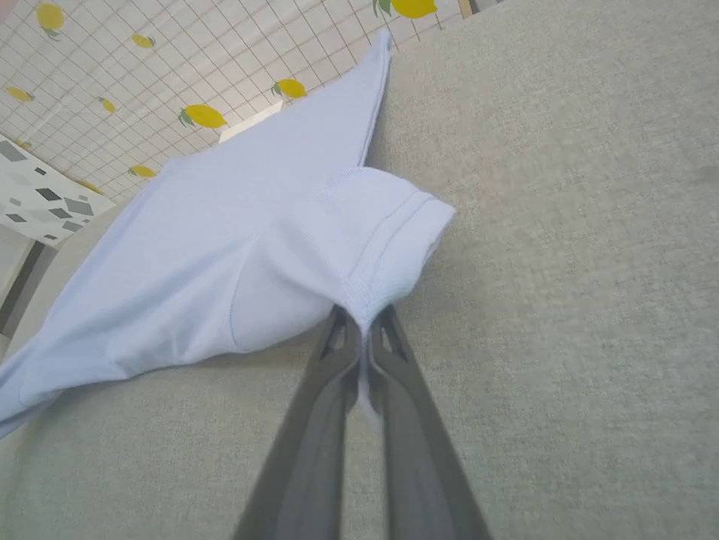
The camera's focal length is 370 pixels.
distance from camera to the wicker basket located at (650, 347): Not found
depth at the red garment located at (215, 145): Not found
